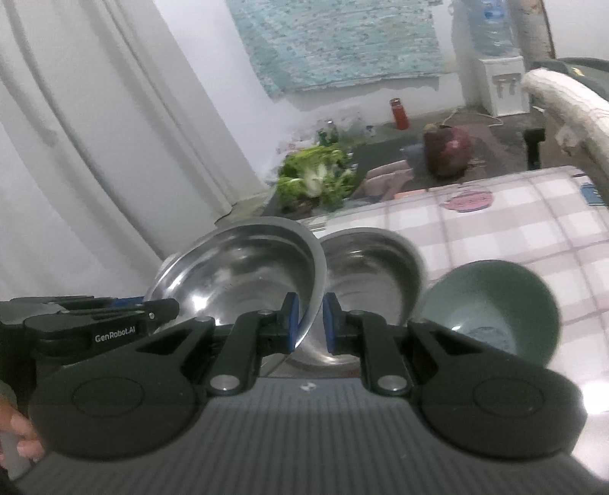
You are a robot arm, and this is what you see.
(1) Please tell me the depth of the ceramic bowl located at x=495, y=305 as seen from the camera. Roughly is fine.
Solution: about 0.20 meters
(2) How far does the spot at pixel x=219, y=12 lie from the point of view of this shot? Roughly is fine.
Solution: about 1.46 meters
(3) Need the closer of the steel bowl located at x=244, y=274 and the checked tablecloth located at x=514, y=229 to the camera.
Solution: the steel bowl
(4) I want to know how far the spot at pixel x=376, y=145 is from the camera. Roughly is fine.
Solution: about 0.69 meters
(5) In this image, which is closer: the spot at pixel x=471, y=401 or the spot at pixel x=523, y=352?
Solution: the spot at pixel x=471, y=401
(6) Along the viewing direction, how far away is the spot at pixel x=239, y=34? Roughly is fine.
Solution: about 1.64 meters
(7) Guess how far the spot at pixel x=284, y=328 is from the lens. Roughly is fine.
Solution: about 0.09 meters
